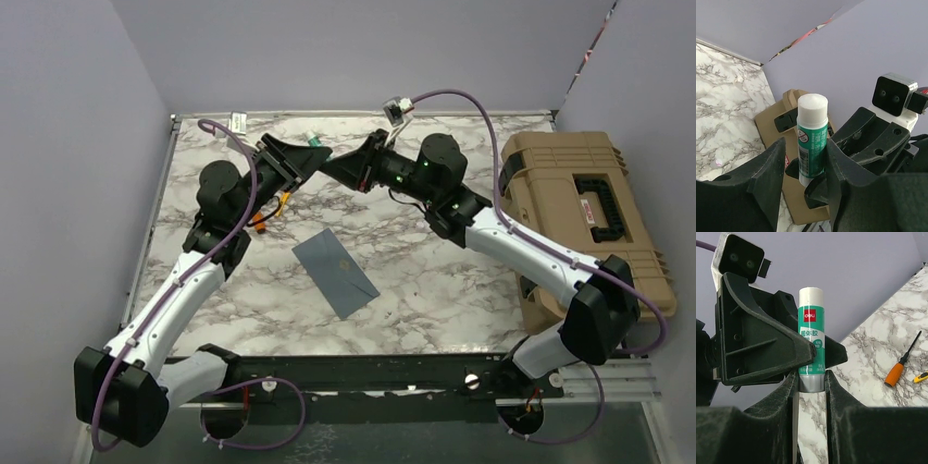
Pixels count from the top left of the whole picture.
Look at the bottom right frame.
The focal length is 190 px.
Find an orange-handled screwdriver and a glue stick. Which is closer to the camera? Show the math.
Orange-handled screwdriver: at (898, 370), depth ≈ 47.5 cm
Glue stick: at (811, 338), depth ≈ 13.3 cm
Compare the depths: 13.3 < 47.5
Closer to the camera: glue stick
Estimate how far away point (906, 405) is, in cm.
43.2
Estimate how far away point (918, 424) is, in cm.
3.2
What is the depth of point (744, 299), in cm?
15.7
